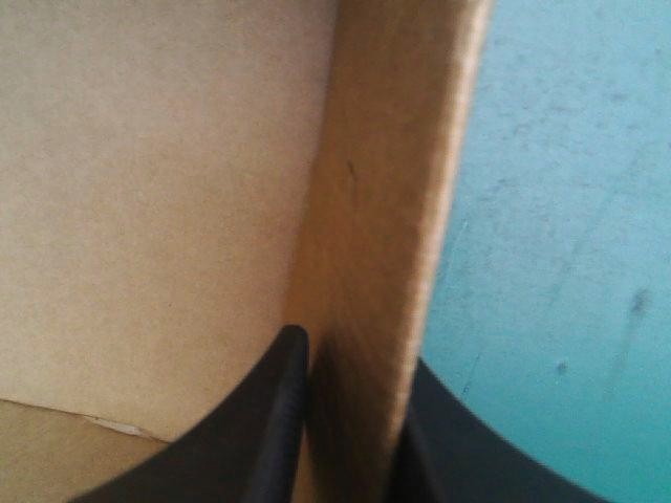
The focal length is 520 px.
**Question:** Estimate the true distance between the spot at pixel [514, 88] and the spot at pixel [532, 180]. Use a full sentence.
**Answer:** As the crow flies, the spot at pixel [514, 88] to the spot at pixel [532, 180] is 3.4 cm.

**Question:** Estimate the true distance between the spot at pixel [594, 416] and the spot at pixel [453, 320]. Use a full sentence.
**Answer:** As the crow flies, the spot at pixel [594, 416] to the spot at pixel [453, 320] is 6.8 cm.

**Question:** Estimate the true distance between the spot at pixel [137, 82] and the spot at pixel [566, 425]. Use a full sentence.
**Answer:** As the crow flies, the spot at pixel [137, 82] to the spot at pixel [566, 425] is 20.8 cm.

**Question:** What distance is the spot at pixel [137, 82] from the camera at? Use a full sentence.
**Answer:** Looking through the camera, the spot at pixel [137, 82] is about 18.6 cm away.

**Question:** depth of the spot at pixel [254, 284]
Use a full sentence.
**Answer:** In this image, the depth of the spot at pixel [254, 284] is roughly 19.8 cm.

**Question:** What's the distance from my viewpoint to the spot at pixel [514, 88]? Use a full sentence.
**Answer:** From the viewpoint of this photo, the spot at pixel [514, 88] is 18.4 cm away.

